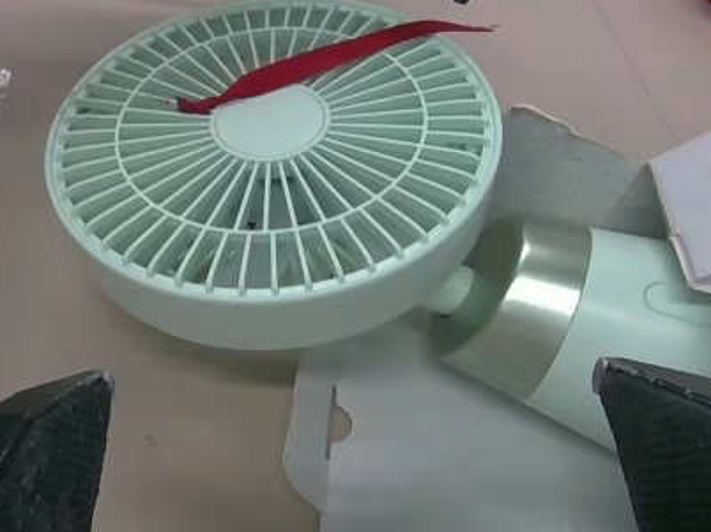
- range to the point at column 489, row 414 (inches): 10.1
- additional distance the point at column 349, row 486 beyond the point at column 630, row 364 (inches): 5.0
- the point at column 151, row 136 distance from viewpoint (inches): 8.5
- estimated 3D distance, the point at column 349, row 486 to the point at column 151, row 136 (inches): 5.1
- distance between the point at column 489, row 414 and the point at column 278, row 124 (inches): 5.1
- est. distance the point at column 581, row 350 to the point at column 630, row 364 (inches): 4.4
